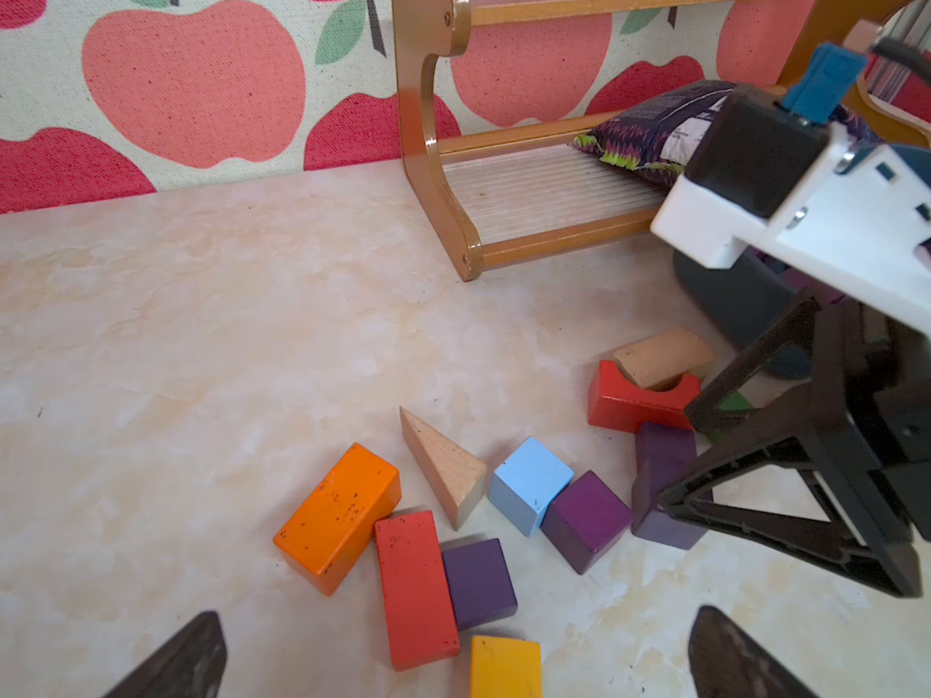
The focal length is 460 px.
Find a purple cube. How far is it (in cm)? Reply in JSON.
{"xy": [477, 583], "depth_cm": 21.1}
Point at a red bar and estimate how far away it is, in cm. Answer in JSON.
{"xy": [414, 589], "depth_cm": 20.8}
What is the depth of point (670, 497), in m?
0.201
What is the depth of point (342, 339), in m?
0.326
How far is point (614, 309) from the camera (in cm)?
34.9
